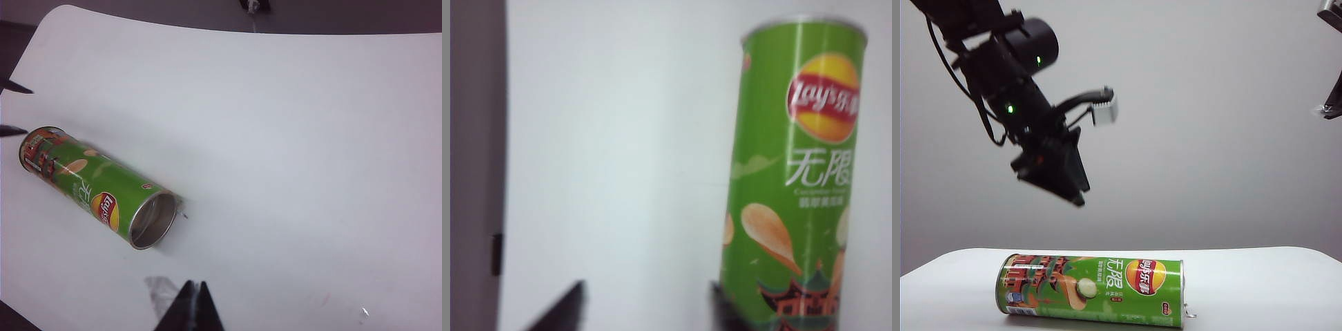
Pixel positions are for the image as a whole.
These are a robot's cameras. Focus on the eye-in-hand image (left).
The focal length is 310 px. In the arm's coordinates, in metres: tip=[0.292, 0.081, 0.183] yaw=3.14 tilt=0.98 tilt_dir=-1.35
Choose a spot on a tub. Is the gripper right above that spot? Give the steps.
Tub: at (93, 187)
Spot straight below the gripper: (295, 294)
Error right in the picture ≈ -0.193 m
Error up in the picture ≈ 0.101 m
Picture right, in the arm's axes = (cos(yaw), sin(yaw)) = (cos(3.14), sin(3.14)) = (-1.000, 0.002)
Picture up, in the arm's axes = (-sin(yaw), cos(yaw)) = (-0.002, -1.000)
Move = error right * picture right + error up * picture up = -0.193 * (-1.000, 0.002) + 0.101 * (-0.002, -1.000) = (0.193, -0.101) m
Goal = tip + move = (0.292, 0.081) + (0.193, -0.101) = (0.485, -0.020) m
Length of the move = sqrt(0.193^2 + (-0.101)^2) = 0.218 m
Lined up (within 0.02 m)? 0.218 >= 0.02, so no
